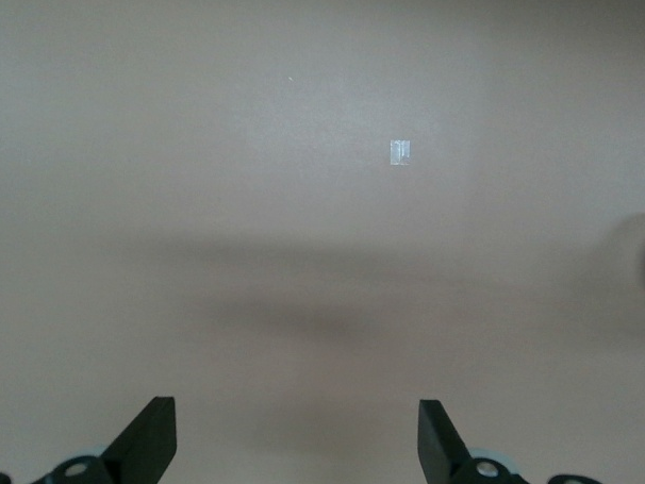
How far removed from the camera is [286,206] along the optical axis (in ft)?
1.737

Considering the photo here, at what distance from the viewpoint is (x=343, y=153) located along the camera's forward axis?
1.700 feet

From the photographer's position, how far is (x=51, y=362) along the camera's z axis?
1.849 ft

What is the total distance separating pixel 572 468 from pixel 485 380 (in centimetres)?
20.3

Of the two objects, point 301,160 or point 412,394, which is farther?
point 412,394

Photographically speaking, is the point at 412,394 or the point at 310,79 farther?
the point at 412,394

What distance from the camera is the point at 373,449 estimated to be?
23.38 inches

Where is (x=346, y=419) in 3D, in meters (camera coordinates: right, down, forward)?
(0.034, 0.255, 0.585)

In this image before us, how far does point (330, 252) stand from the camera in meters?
0.541

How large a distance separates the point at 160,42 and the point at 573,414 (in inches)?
29.42

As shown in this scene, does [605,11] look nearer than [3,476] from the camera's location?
No

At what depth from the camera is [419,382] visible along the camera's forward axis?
0.576 meters

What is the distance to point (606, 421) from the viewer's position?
0.590 m

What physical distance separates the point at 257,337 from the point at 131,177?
264 millimetres

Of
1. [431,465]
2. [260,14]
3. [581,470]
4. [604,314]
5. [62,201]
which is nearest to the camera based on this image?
[431,465]

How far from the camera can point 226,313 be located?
1.818 feet

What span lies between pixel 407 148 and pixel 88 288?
0.454m

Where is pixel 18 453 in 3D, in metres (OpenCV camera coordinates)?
(-0.440, 0.307, 0.589)

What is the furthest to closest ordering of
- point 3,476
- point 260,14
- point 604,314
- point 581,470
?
1. point 581,470
2. point 604,314
3. point 260,14
4. point 3,476

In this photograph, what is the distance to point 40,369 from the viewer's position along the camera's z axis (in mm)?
565

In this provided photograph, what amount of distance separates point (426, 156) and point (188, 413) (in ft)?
1.571

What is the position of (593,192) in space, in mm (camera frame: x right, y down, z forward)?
(352, -65, 531)

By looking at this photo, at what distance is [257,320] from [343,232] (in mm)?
167
